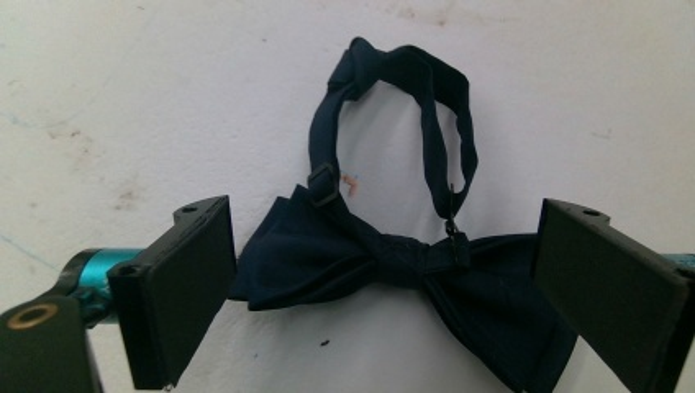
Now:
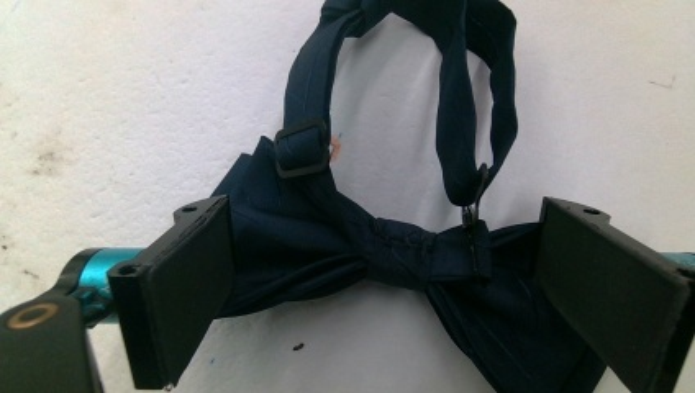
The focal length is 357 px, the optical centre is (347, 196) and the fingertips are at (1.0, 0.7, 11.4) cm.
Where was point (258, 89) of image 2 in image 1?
[291, 142]
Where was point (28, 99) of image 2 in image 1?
[113, 151]
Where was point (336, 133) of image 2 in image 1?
[352, 174]
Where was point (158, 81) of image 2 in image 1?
[214, 136]
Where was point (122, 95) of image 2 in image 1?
[185, 148]
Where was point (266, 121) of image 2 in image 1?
[298, 167]
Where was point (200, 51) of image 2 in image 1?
[247, 113]
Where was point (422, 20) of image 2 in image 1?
[402, 83]
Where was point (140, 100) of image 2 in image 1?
[200, 151]
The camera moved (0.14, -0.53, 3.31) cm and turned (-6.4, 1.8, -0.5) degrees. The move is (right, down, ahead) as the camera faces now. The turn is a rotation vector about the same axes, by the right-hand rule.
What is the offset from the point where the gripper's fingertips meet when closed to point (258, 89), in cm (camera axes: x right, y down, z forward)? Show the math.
In image 1: (291, 142)
Lens distortion: small
Without the rotation = (291, 142) rotated by (6.4, -1.8, 0.5) degrees = (279, 99)
Parallax in x = 279 − 258 = 21 px
Pixels from centre = 279 − 347 = -68 px
Depth = (focal length × move right − pixels from centre × move ahead) / parallax = (357 × 0.14 − (-68) × 3.31) / 21 = (49.98 − (-225.08)) / 21 = 275.06 / 21 = 13.1 cm
Right of the camera = (x − centre x) × depth / focal length = (258 − 347) × 13.1 / 357 = -3.3 cm
Down from the camera = (y − centre y) × depth / focal length = (89 − 196) × 13.1 / 357 = -3.9 cm
Offset = (right, down, depth) − fingertips = (-3.3, -3.9, 13.1) − (1.0, 0.7, 11.4) = (-4.3, -4.6, 1.7) cm
Between the fingers? no
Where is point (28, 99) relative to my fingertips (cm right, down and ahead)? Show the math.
In image 1: (113, 151)
Lens distortion: small
Without the rotation = (113, 151) rotated by (6.4, -1.8, 0.5) degrees = (92, 106)
Parallax in x = 92 − 28 = 64 px
Pixels from centre = 92 − 347 = -255 px
Depth = (focal length × move right − pixels from centre × move ahead) / parallax = (357 × 0.14 − (-255) × 3.31) / 64 = (49.98 − (-844.05)) / 64 = 894.03 / 64 = 14.0 cm
Right of the camera = (x − centre x) × depth / focal length = (28 − 347) × 14.0 / 357 = -12.5 cm
Down from the camera = (y − centre y) × depth / focal length = (99 − 196) × 14.0 / 357 = -3.8 cm
Offset = (right, down, depth) − fingertips = (-12.5, -3.8, 14.0) − (1.0, 0.7, 11.4) = (-13.5, -4.5, 2.6) cm
Between the fingers? no
